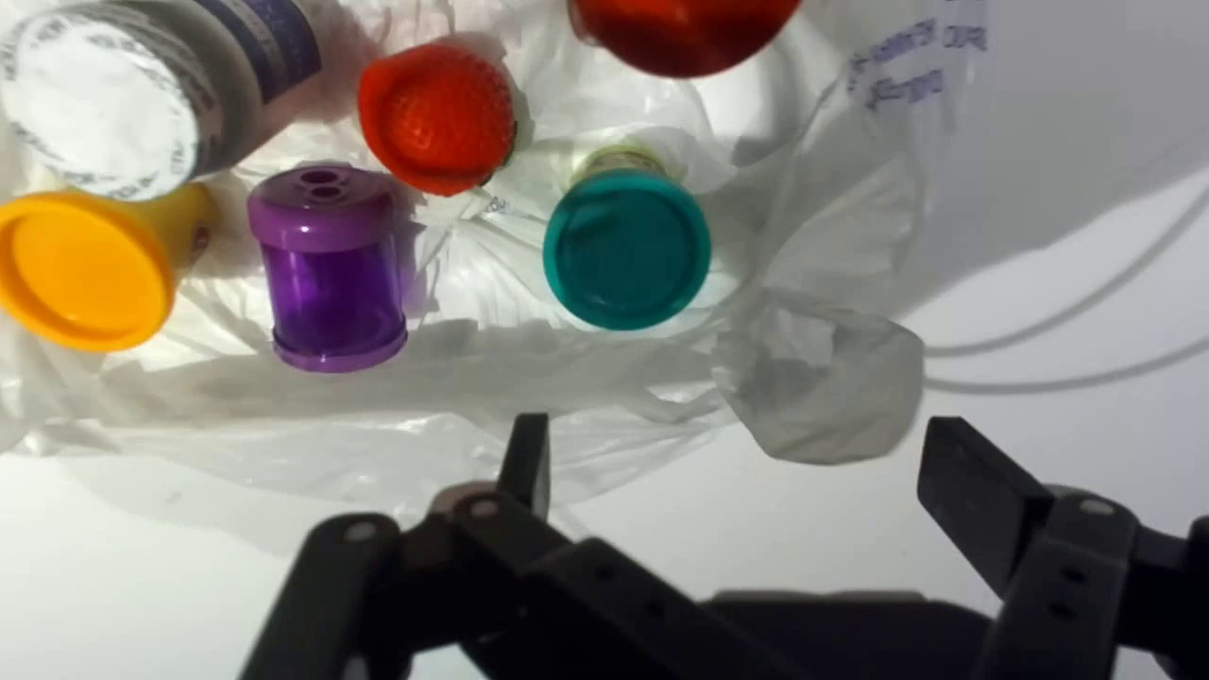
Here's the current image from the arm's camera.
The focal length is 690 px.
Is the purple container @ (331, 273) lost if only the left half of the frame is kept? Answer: no
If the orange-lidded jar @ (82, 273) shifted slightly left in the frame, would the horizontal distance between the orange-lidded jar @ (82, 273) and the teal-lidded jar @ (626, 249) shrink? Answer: no
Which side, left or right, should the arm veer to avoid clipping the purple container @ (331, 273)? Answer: right
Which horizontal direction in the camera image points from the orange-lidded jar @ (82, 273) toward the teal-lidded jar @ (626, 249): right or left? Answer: right
